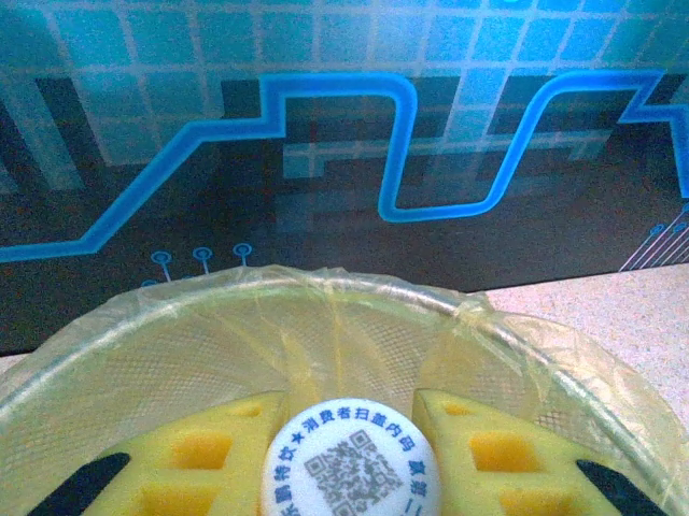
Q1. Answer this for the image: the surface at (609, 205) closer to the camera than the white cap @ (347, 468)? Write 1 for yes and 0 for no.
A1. 0

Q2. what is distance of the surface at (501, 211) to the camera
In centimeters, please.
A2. 44.0 centimeters.

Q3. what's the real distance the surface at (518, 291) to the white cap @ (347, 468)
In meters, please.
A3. 0.543 meters.

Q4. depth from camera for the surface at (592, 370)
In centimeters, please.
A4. 16.8 centimeters.

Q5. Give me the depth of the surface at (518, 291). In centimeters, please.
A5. 55.8 centimeters.

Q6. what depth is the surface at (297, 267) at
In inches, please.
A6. 17.2 inches.

